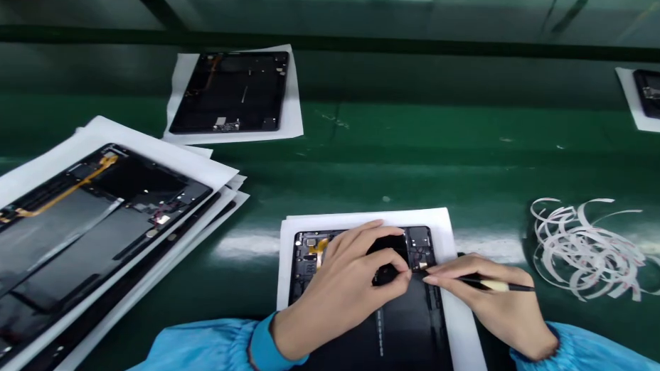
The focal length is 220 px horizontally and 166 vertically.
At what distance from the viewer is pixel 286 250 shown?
26.9 cm

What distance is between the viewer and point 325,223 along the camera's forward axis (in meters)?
0.27

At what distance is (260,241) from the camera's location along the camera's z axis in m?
0.29

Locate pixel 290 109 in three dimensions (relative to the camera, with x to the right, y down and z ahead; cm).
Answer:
(-5.8, -16.4, 39.4)

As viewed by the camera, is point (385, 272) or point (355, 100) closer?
point (385, 272)

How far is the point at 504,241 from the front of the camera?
0.734ft

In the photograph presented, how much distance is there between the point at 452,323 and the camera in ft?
0.65

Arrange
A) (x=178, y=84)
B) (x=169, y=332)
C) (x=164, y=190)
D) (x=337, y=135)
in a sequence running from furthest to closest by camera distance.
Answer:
(x=178, y=84), (x=337, y=135), (x=164, y=190), (x=169, y=332)

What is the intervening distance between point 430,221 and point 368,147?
0.552ft

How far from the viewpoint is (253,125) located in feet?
1.28

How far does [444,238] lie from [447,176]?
0.365 ft

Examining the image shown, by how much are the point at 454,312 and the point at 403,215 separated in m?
0.14

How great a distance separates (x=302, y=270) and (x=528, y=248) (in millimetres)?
270

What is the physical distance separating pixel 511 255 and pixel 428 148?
8.48 inches

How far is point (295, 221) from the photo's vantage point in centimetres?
28.2

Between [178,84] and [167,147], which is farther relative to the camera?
[178,84]

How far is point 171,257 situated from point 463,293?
0.31 m

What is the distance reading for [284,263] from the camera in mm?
264

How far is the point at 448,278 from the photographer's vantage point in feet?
0.63

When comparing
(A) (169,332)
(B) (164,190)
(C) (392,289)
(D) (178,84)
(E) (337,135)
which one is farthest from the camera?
(D) (178,84)

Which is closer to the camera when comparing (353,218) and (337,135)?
(353,218)

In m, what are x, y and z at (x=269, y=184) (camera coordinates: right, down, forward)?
(-0.078, -0.001, 0.342)

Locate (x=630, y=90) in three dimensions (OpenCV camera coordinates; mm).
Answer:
(522, -226, 270)
